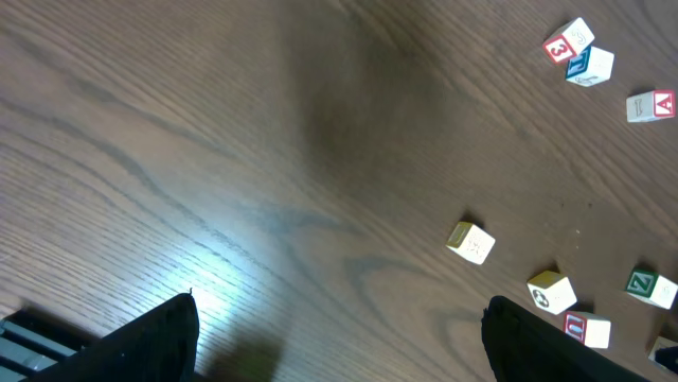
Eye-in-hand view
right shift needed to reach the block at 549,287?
Yep.
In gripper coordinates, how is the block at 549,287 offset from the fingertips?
Right: 21.9 centimetres, down: 17.6 centimetres, forward: 20.9 centimetres.
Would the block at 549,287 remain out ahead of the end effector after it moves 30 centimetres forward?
Nope.
